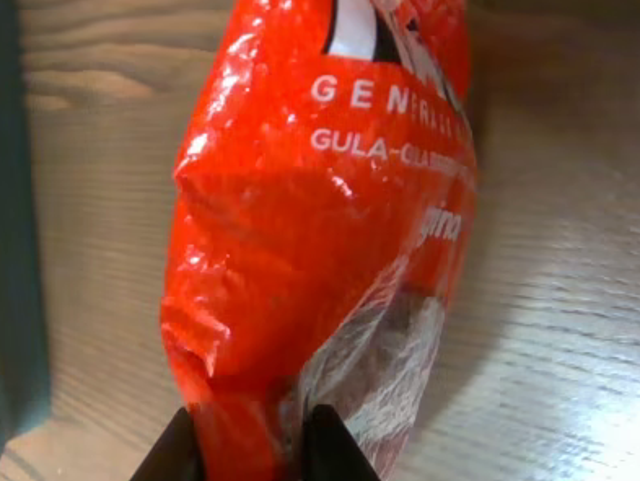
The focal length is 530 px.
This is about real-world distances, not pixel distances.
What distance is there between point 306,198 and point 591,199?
0.343 ft

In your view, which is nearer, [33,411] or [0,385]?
[0,385]

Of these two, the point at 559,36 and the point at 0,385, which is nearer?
the point at 559,36

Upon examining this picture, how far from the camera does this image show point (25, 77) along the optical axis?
0.268 meters

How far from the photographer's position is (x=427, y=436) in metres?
0.182

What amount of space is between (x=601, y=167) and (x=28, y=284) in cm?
27.6

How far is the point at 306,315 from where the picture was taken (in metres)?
0.072

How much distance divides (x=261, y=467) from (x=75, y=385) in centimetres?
26.0

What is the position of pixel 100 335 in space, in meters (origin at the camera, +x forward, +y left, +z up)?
(0.268, 0.118, -0.051)

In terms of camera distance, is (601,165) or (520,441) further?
(520,441)

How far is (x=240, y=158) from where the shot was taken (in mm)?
73

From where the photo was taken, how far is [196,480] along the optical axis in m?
0.072

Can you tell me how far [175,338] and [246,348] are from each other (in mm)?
12

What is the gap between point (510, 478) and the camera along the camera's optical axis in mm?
170

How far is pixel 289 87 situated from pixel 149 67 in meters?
0.170

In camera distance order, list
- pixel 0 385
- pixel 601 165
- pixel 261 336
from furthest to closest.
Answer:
pixel 0 385 → pixel 601 165 → pixel 261 336

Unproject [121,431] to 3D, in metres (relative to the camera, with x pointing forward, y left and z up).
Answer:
(0.272, 0.108, -0.103)

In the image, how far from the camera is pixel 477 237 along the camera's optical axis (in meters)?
0.164

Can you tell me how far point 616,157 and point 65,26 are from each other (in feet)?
0.778

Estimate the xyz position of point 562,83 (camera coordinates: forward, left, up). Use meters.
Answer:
(0.148, -0.062, 0.040)

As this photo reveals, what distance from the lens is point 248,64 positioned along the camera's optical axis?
7.6 centimetres

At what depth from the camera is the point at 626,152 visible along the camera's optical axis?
0.470 ft

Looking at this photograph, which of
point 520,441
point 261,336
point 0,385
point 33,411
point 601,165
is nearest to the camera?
point 261,336
